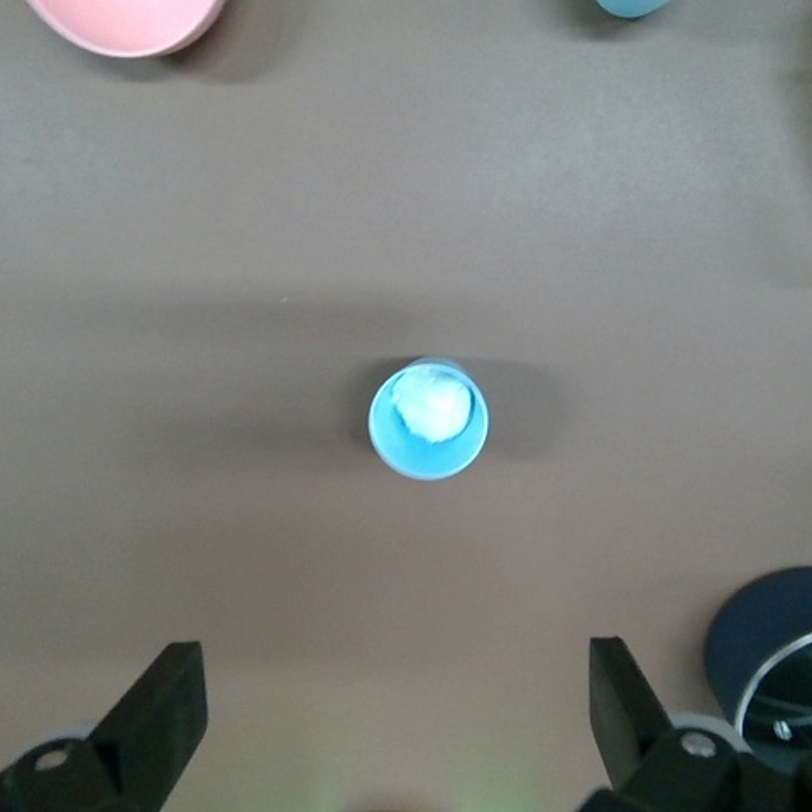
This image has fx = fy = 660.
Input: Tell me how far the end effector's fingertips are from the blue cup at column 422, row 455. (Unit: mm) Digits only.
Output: 308
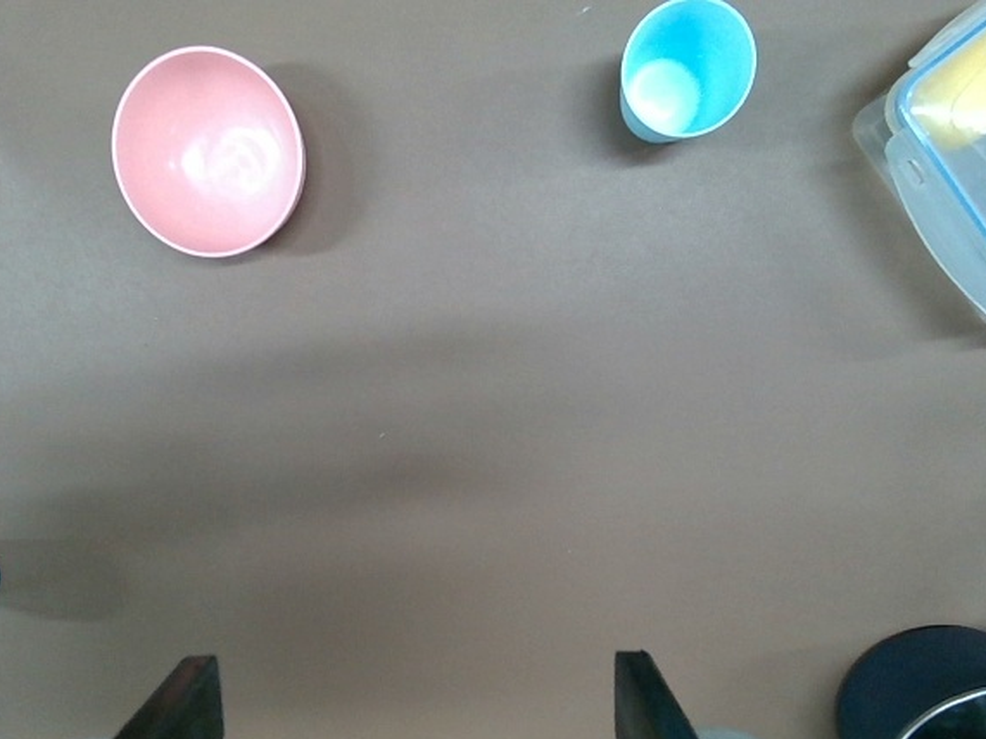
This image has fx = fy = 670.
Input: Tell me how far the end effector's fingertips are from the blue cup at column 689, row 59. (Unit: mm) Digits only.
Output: 441
